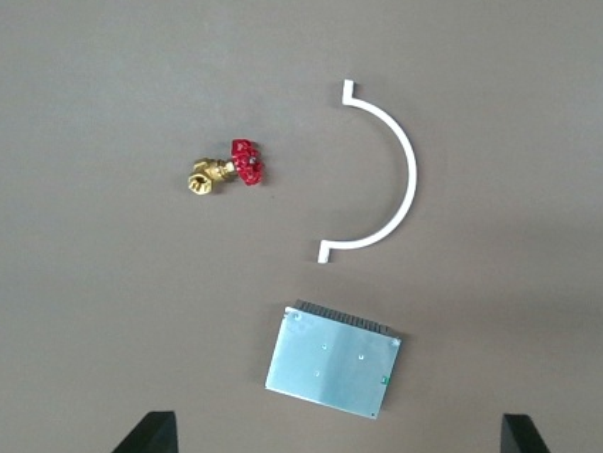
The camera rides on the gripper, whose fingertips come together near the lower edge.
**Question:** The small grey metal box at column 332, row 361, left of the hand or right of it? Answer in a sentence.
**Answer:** The side of the gripper that the small grey metal box at column 332, row 361 is on is the left.

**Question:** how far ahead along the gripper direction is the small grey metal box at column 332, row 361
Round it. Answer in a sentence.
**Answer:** Measured along the approach axis, the fingertips are short of the small grey metal box at column 332, row 361 by 43 centimetres.

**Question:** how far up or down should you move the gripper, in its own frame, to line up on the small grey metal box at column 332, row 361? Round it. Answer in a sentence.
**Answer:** In the end effector's frame, the vertical correction needed to align with the small grey metal box at column 332, row 361 is 11 centimetres down.

